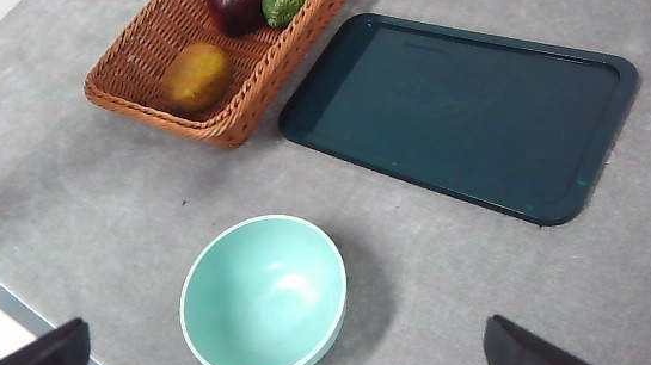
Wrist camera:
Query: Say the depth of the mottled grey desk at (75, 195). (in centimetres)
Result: approximately 54.9 centimetres
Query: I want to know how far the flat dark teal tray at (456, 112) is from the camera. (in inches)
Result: approximately 17.9 inches
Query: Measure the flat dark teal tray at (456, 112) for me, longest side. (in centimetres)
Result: approximately 26.8 centimetres
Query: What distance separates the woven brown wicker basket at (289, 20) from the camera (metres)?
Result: approximately 0.530 metres
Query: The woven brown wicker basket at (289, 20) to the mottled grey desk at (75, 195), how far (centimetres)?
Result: approximately 27.7 centimetres
